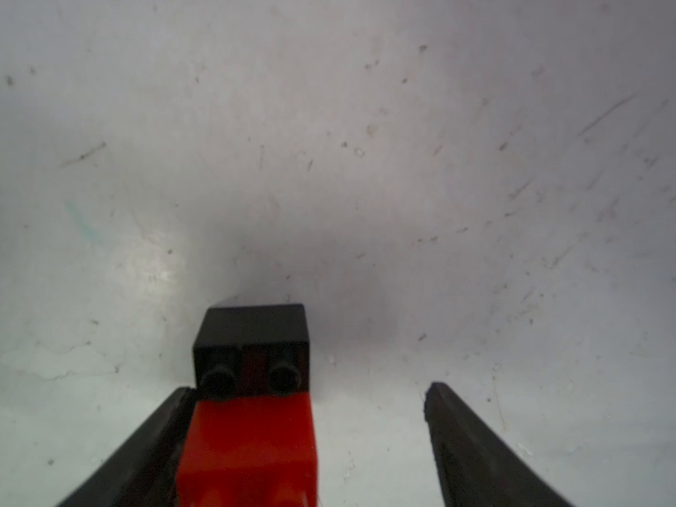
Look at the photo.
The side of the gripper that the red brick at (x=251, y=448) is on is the left.
